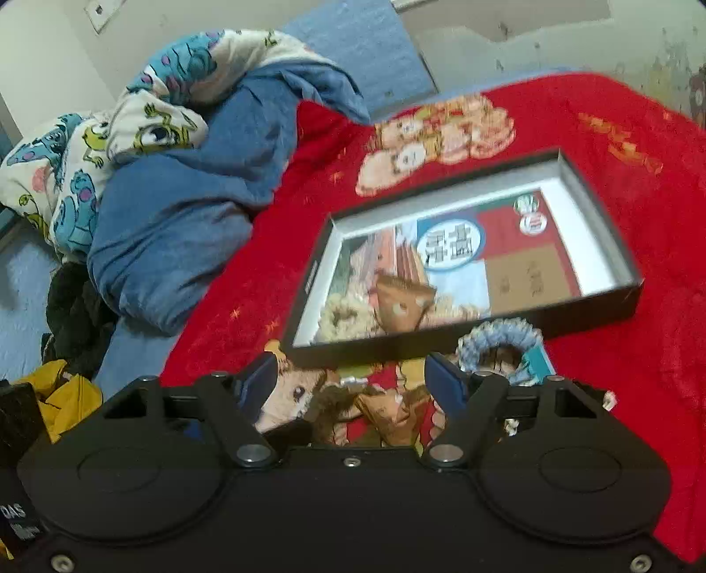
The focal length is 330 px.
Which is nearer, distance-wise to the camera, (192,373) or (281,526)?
(281,526)

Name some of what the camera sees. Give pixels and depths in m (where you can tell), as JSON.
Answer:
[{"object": "blue quilt", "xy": [177, 247], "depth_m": 0.519}, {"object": "monster-print blanket", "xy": [88, 146], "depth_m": 0.576}, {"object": "red blanket", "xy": [662, 253]}]

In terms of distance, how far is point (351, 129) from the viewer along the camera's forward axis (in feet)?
2.42

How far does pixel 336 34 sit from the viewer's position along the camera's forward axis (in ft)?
2.65

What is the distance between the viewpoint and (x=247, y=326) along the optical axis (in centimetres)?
42.1

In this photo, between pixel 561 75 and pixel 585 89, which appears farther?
pixel 561 75

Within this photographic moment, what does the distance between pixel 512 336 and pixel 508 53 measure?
979mm

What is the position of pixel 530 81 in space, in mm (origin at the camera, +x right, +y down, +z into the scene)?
(395, -436, 554)

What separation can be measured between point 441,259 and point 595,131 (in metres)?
0.33

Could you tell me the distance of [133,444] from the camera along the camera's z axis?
0.164 feet

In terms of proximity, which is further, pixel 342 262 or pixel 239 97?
pixel 239 97

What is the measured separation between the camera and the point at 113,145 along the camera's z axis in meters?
0.54

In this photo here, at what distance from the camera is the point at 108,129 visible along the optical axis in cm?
54.8

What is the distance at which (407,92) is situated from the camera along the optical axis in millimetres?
911

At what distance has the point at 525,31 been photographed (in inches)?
26.84

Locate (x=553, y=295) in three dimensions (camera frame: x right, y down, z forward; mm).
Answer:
(170, 15, 239)

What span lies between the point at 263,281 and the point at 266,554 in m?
0.46

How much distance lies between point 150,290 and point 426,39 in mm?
980
